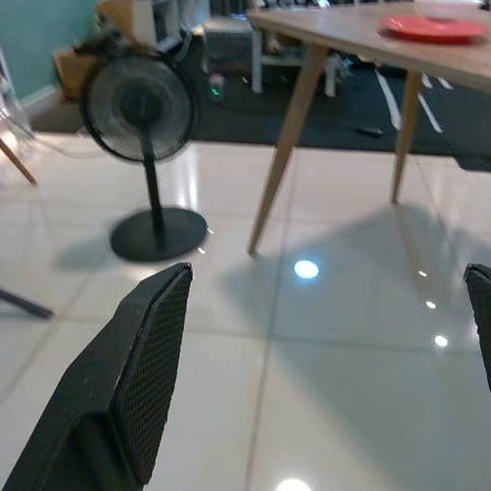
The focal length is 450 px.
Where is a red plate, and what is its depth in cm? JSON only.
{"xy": [437, 29], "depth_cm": 79.7}
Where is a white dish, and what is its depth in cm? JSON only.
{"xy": [446, 4], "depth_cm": 87.4}
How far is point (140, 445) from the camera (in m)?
0.075
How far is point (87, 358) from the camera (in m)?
0.076
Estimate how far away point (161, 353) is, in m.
0.083
